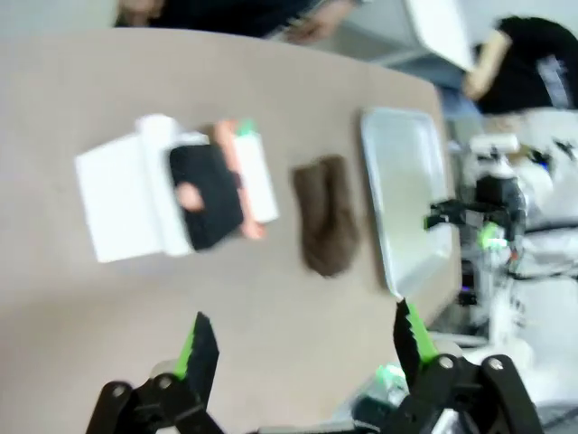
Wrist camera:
how wide the cloth at (327, 215) is? Tell me briefly.

The cloth at (327, 215) is roughly 8.0 centimetres across.

The cloth at (327, 215) is how far from the camera? Tell me briefly.

In camera coordinates, the cloth at (327, 215) has a depth of 46.0 centimetres.

The cloth at (327, 215) — how long is it? Tell me briefly.

Based on the photo, the length of the cloth at (327, 215) is estimated at 17.3 centimetres.

